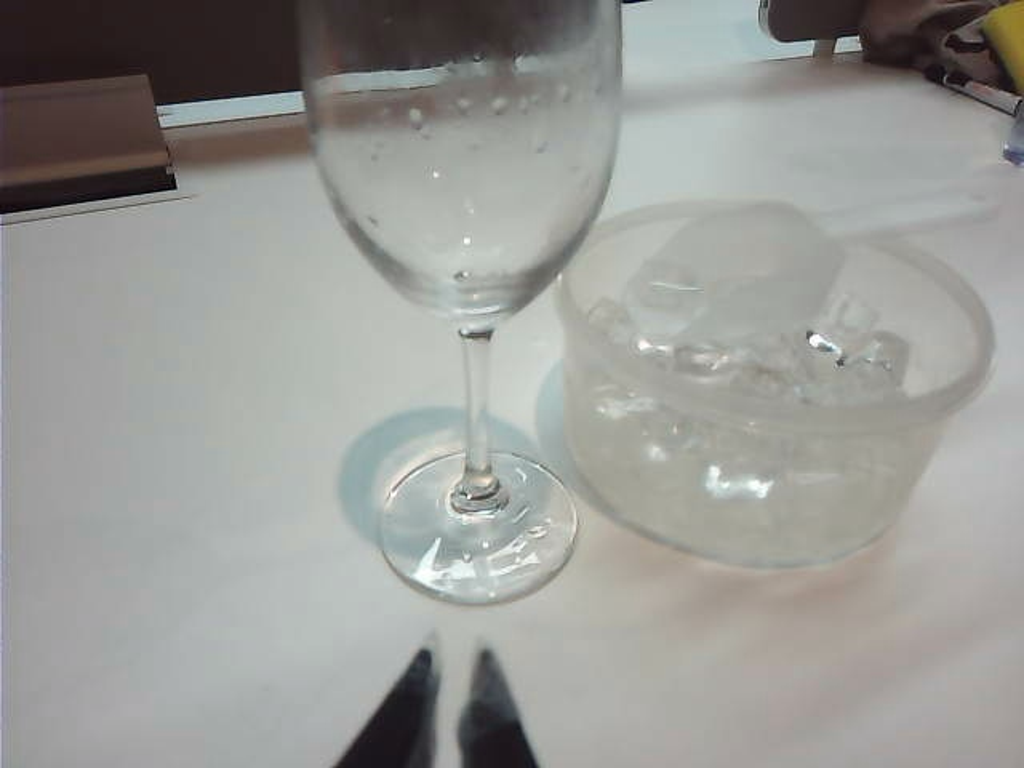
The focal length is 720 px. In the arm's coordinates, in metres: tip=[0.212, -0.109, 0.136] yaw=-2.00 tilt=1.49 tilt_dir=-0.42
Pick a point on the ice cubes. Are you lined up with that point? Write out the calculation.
Ice cubes: pixel (768, 360)
Spot straight below the gripper: below the image
Offset right in the image ≈ 0.109 m
Offset up in the image ≈ 0.213 m
Image right, in the arm's axes = (cos(yaw), sin(yaw)) = (cos(-2.00), sin(-2.00)) = (-0.416, -0.909)
Image up, in the arm's axes = (-sin(yaw), cos(yaw)) = (0.909, -0.416)
Move = offset right · image right + offset up · image up = 0.109 · (-0.416, -0.909) + 0.213 · (0.909, -0.416) = (0.148, -0.188) m
Goal = tip + move = (0.212, -0.109) + (0.148, -0.188) = (0.360, -0.297) m
Length of the move = √(0.148² + (-0.188)²) = 0.239 m
Lined up (within 0.02 m)? 0.239 ≥ 0.02, so no
